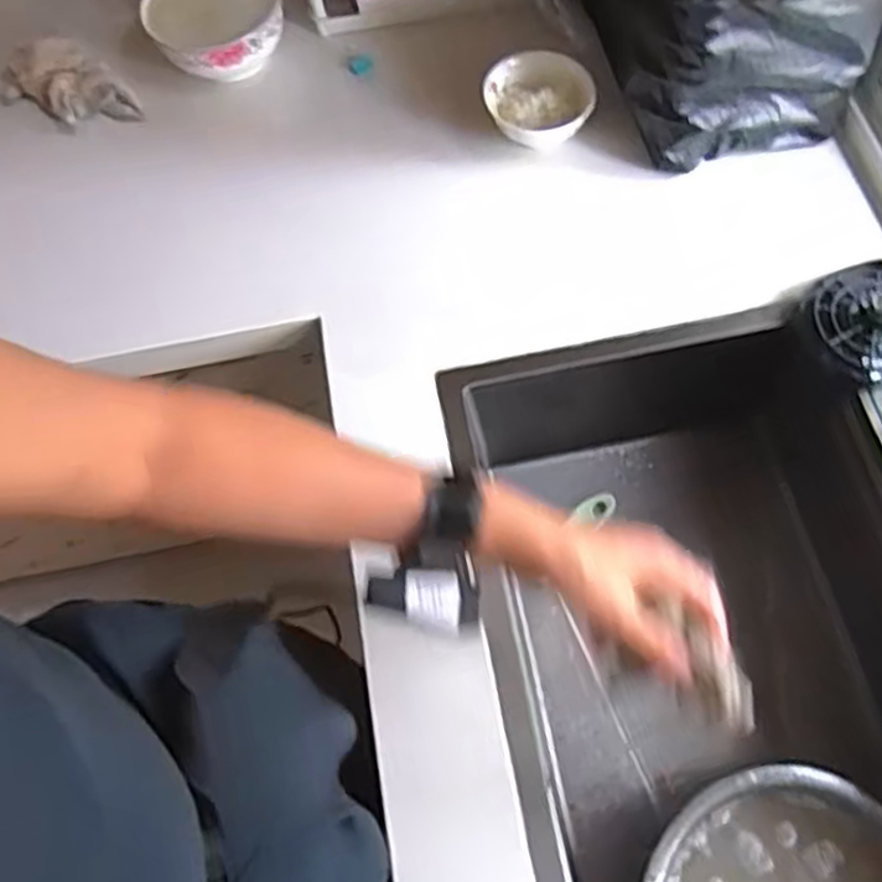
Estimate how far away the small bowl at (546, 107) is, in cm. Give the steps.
Edge pixels: (481, 96), (597, 96)
Actual size ≈ 12.5 cm
Size in the image = 597 - 481 = 116 px
Focal length ≈ 820 px
Depth = focal length * actual size / size in the image = 820 * 12.5 / 116 = 88.4 cm
